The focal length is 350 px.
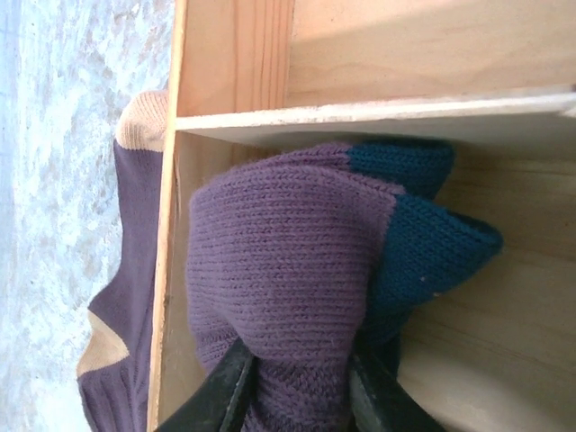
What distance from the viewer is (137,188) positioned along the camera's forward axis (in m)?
0.192

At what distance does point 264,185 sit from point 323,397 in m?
0.044

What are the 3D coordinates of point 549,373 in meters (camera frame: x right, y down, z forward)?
(0.062, 0.038, 0.084)

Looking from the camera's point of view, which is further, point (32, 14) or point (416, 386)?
point (32, 14)

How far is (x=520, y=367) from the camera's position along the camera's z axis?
0.087 metres

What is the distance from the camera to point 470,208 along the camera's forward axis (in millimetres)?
95

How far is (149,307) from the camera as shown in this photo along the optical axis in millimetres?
187

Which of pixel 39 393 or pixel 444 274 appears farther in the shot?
pixel 39 393

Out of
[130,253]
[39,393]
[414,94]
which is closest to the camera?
[414,94]

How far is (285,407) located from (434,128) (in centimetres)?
6.1

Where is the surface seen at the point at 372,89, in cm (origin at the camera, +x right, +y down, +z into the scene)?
(2.6, -4.0, 11.2)

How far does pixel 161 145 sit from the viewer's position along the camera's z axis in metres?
0.170

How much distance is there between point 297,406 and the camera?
0.069m

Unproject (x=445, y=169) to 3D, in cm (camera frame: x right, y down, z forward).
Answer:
(3.2, -1.0, 7.4)

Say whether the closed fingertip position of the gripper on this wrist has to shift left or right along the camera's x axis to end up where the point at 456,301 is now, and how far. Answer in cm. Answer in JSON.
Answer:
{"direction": "right", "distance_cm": 4.4}

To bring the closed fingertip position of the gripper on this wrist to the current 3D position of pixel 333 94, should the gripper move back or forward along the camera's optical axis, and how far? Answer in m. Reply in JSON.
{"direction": "forward", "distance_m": 0.026}

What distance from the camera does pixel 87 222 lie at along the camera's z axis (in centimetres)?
27.2

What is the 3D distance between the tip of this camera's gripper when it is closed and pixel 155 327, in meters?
0.047

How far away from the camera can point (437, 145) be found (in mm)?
73

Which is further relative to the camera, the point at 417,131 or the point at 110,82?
the point at 110,82

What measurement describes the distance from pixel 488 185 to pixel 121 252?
0.201m

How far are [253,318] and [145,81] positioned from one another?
7.63 inches

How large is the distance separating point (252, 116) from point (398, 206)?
3.9 centimetres

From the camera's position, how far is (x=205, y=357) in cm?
8.9

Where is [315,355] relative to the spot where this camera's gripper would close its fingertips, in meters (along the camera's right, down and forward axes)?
(0.003, -0.008, -0.027)

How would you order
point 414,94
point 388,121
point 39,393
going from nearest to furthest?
point 388,121
point 414,94
point 39,393

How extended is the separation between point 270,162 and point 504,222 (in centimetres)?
6.2
